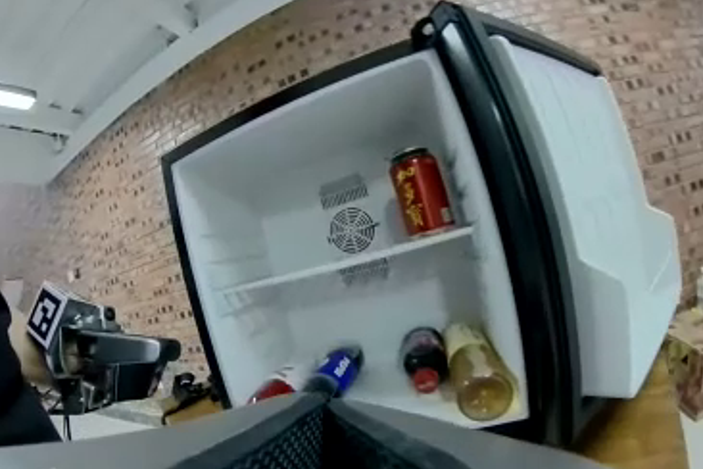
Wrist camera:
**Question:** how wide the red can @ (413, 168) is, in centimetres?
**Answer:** 7.1 centimetres

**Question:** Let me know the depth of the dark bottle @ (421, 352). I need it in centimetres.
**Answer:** 43.7 centimetres

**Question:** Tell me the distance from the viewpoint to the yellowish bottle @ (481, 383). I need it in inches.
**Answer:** 12.3 inches

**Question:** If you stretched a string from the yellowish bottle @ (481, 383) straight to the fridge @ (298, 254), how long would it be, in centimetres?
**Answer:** 43.8 centimetres

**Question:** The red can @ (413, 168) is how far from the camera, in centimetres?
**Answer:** 40.8 centimetres

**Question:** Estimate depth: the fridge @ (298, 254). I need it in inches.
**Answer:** 24.9 inches

